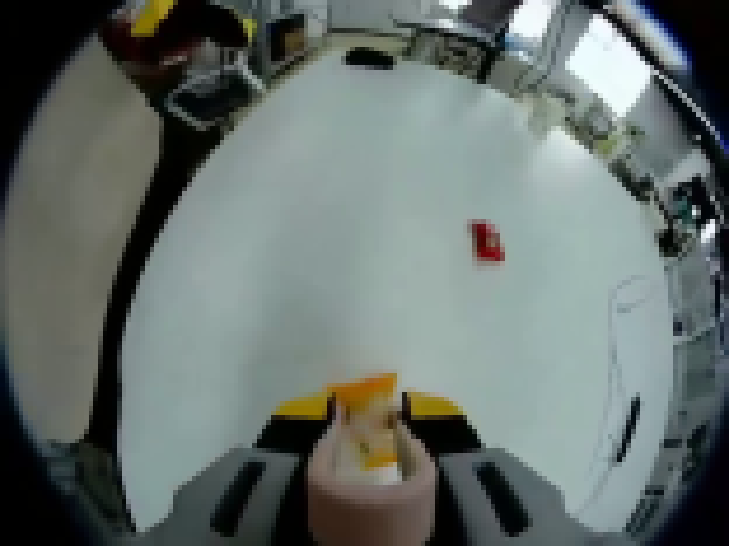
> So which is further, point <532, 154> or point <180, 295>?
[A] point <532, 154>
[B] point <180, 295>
A
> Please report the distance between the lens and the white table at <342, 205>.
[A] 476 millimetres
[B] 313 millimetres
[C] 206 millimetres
C
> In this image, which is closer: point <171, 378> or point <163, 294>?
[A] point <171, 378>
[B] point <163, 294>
A
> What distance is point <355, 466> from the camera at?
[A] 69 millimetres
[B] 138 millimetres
B
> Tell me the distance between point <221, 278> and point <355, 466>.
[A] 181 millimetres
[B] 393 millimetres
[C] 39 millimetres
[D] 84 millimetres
A
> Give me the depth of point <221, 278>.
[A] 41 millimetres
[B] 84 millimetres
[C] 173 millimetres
C
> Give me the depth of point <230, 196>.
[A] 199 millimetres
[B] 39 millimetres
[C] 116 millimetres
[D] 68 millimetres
A
